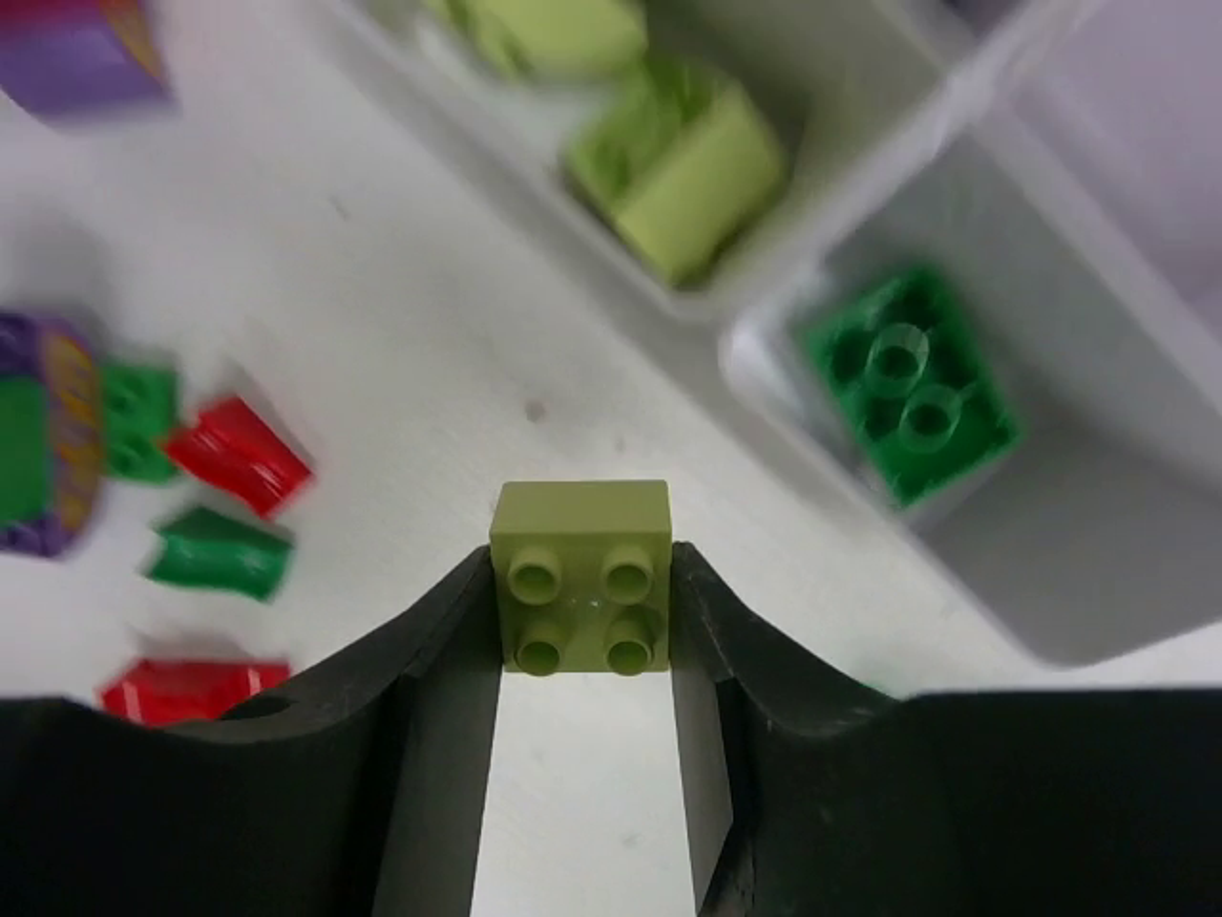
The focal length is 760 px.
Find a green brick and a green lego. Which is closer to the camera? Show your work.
Green brick: pixel (138, 392), depth ≈ 19.7 cm
Green lego: pixel (579, 545), depth ≈ 12.9 cm
Depths: 12.9 < 19.7
Answer: green lego
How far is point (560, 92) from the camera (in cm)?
17.4
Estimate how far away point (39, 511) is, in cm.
18.1
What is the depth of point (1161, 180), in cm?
17.3
